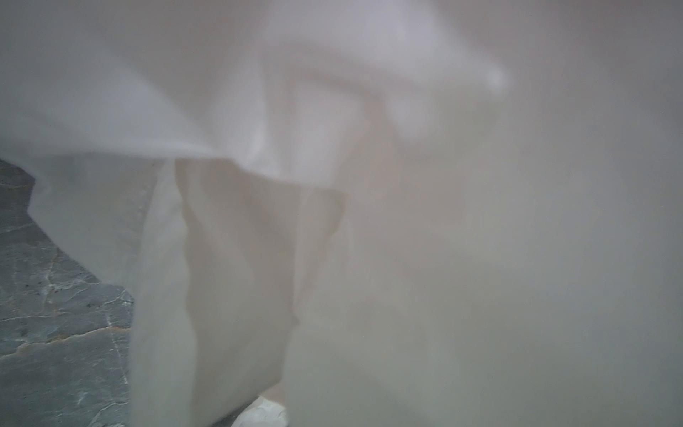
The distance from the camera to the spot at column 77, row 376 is 13.8 cm.
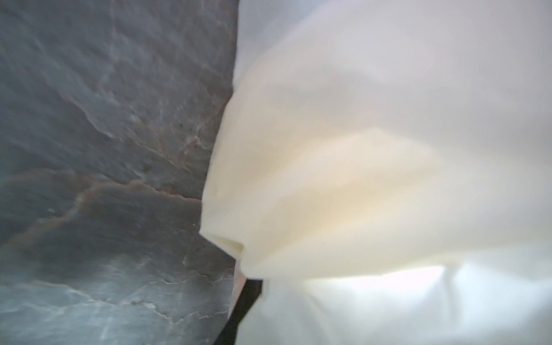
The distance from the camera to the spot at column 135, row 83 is 7.8 cm.
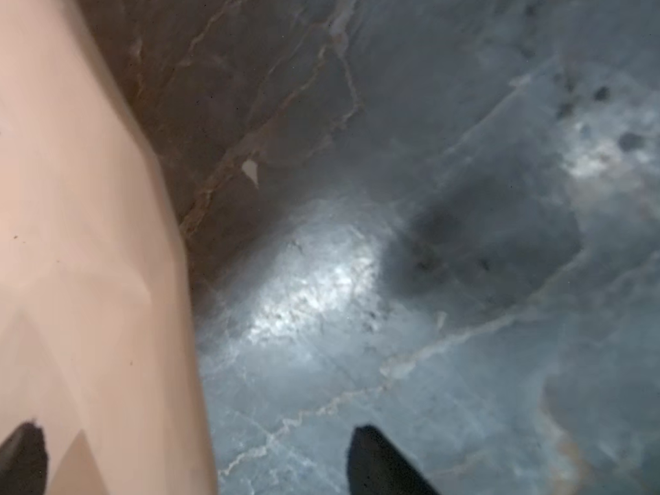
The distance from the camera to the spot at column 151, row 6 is 10.2 cm.
